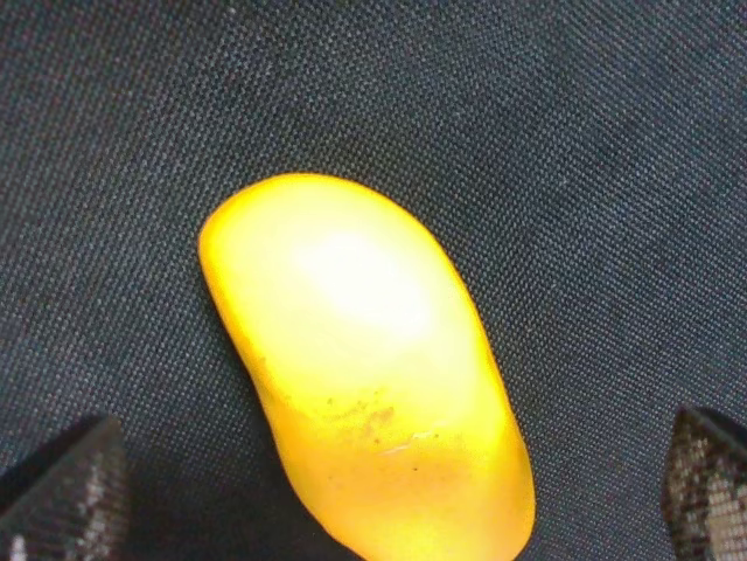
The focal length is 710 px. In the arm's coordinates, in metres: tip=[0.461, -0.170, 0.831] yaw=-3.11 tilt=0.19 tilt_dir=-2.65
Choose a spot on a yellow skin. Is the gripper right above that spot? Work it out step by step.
Yellow skin: pixel (346, 309)
Spot straight below the gripper: (353, 366)
Error right in the image ≈ -0.002 m
Error up in the image ≈ 0.012 m
Image right, in the arm's axes = (cos(yaw), sin(yaw)) = (cos(-3.11), sin(-3.11)) = (-1.000, -0.032)
Image up, in the arm's axes = (-sin(yaw), cos(yaw)) = (0.032, -1.000)
Move = error right · image right + error up · image up = -0.002 · (-1.000, -0.032) + 0.012 · (0.032, -1.000) = (0.002, -0.012) m
Target = tip + move = (0.461, -0.170) + (0.002, -0.012) = (0.463, -0.182) m
Distance to move = √(0.002² + (-0.012)²) = 0.012 m
Lined up (within 0.02 m)? 0.012 < 0.02, so yes
